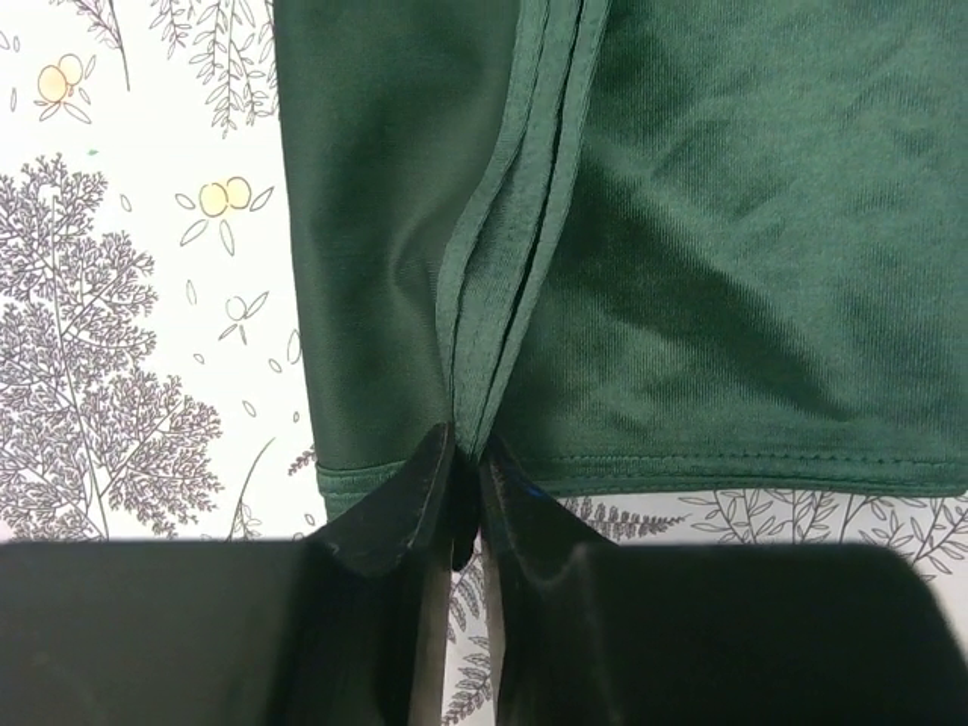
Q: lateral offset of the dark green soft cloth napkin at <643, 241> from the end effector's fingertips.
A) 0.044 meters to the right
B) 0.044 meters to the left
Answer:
A
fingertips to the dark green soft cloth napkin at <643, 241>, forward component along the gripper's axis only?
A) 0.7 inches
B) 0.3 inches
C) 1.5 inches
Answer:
C
